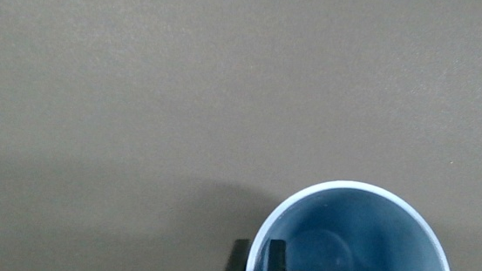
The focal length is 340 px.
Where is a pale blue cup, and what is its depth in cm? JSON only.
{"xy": [347, 230], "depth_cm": 20.4}
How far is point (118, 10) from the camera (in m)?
0.215
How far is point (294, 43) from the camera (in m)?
0.227
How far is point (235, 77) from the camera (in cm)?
22.5
